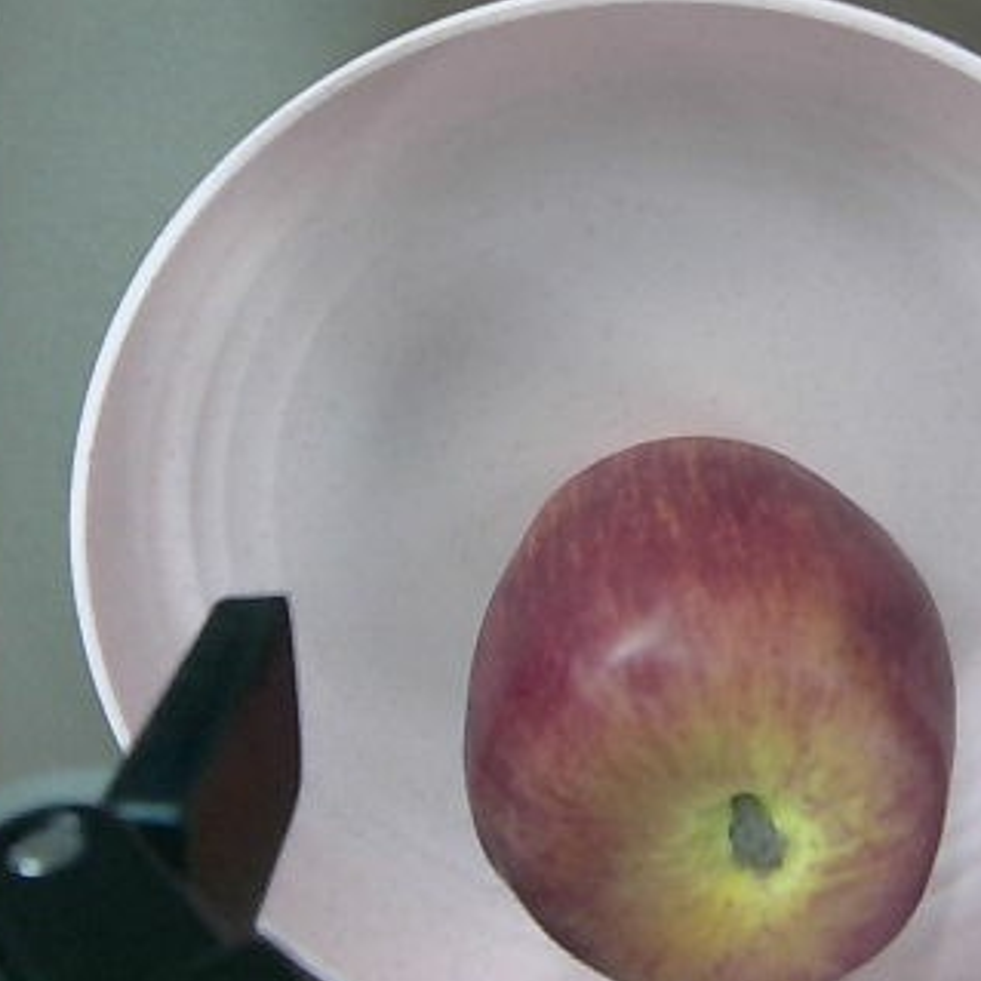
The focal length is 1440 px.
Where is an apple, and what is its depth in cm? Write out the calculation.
Position in the image: (711, 699)
Edges: (465, 721), (951, 721)
Size in pixels = 951 - 465 = 486 px
Physical size: about 6.9 cm
Depth = focal length * physical size / size in pixels = 1440 * 6.9 / 486 = 20.4 cm
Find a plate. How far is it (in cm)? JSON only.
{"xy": [582, 222], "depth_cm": 23.7}
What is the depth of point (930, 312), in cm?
23.7
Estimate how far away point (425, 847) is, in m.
0.27
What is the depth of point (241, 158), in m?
0.21
